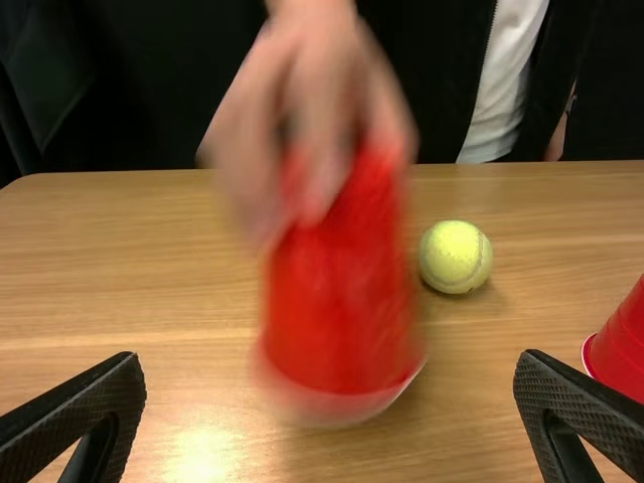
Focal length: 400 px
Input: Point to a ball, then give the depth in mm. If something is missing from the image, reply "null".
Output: [455, 257], 314 millimeters
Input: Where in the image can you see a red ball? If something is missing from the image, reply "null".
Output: null
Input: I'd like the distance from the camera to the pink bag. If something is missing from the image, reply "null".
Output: null
